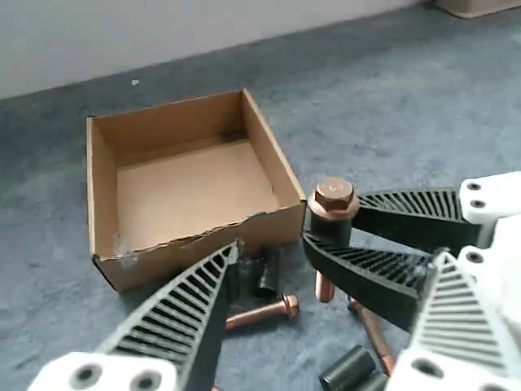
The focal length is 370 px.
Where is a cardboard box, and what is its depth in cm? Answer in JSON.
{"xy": [190, 175], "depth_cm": 34.9}
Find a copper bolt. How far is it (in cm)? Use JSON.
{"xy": [286, 305], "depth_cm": 26.1}
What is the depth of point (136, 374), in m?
0.072
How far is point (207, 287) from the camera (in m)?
0.104
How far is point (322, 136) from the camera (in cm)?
38.2
